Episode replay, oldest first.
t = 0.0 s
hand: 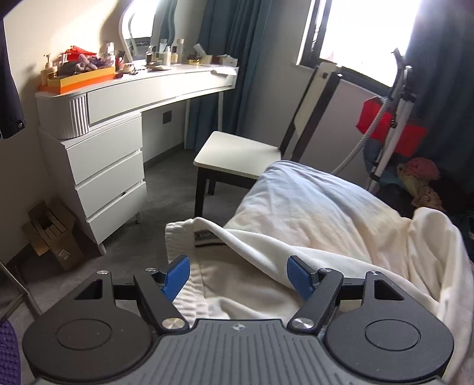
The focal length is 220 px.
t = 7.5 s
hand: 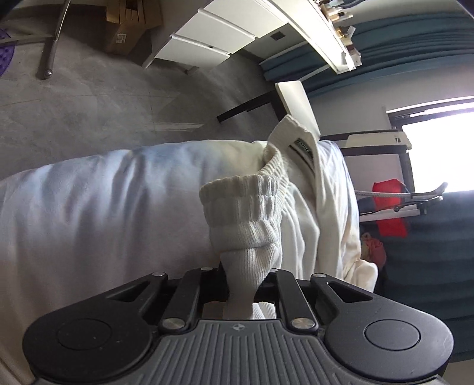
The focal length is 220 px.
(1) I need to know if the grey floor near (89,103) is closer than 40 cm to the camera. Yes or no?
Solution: No
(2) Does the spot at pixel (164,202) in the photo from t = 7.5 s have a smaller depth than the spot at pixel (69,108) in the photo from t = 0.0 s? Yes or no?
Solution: Yes
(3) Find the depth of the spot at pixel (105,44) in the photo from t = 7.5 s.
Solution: Approx. 68.4 cm
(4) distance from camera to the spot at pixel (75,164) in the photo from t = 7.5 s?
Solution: Approx. 16.6 cm
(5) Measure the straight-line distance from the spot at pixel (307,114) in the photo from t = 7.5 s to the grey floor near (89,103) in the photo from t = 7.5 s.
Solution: Approx. 112.0 cm
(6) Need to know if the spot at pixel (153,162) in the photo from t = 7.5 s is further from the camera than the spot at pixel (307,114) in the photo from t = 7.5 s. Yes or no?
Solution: No
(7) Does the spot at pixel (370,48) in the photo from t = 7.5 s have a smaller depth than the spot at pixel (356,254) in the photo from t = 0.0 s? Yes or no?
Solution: No
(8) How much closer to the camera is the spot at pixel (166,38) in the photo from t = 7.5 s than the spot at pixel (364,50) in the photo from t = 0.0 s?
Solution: 43.6 cm
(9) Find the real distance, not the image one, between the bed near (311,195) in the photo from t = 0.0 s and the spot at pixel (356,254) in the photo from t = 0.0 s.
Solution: Approx. 15.2 cm
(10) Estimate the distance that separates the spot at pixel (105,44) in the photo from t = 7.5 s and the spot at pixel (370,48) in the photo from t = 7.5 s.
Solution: Approx. 180.8 cm
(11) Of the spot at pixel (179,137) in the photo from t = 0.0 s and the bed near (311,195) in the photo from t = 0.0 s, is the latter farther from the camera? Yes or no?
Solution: No
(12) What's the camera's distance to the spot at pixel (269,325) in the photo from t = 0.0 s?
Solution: Approx. 6.0 cm
